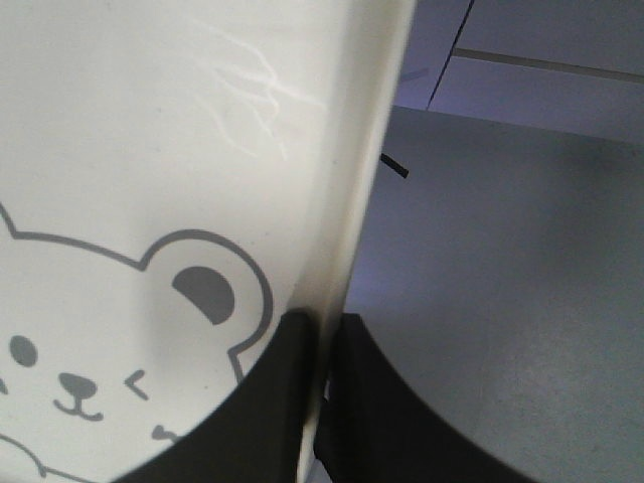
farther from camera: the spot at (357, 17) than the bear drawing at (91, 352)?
No

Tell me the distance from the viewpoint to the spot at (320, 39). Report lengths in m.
Roughly 0.105 metres

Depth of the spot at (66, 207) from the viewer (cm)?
Roughly 13.7 centimetres

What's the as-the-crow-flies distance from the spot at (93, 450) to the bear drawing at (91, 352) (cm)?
Roughly 3.6 centimetres

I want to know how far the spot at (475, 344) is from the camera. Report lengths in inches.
Roughly 42.2 inches

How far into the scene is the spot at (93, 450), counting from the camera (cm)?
Roughly 16.3 centimetres

